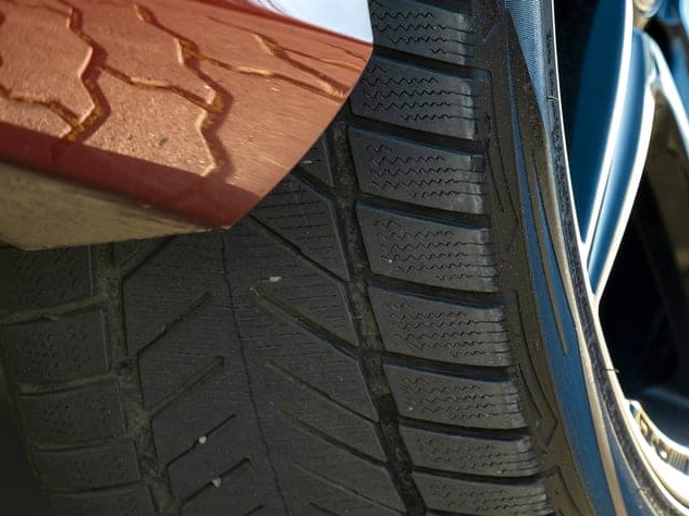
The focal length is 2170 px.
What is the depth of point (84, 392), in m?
0.74
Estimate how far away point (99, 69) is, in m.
0.61
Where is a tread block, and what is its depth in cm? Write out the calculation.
Pixel: (428, 250)
Opposite edges: (358, 224), (496, 271)
Apparent size = √((496 - 358)² + (271 - 224)²) = 146 px
Physical size ≈ 4.7 cm
Depth = focal length · physical size / apparent size = 2170 · 4.7 / 146 = 69.9 cm
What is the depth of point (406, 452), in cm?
72.4
